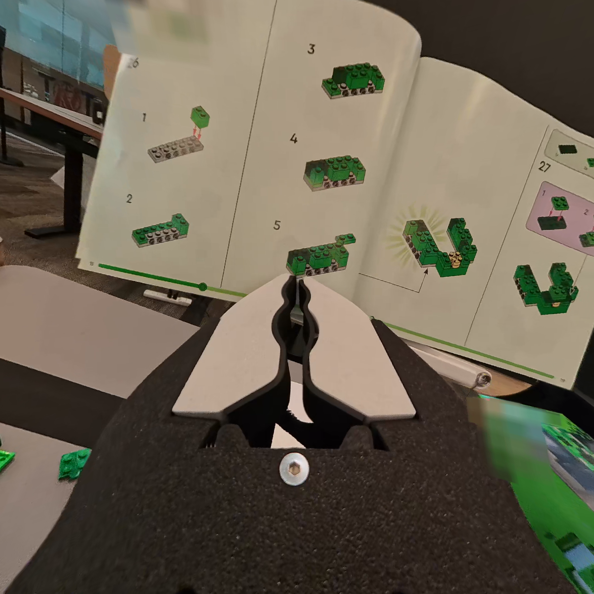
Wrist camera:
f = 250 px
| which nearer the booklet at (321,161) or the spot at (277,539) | The spot at (277,539). |
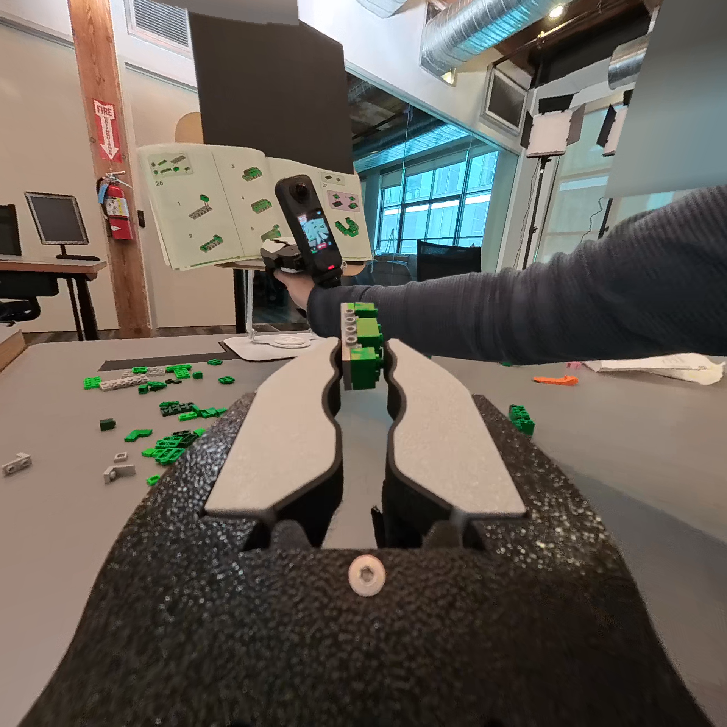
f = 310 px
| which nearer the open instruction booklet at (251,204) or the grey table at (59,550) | The grey table. |
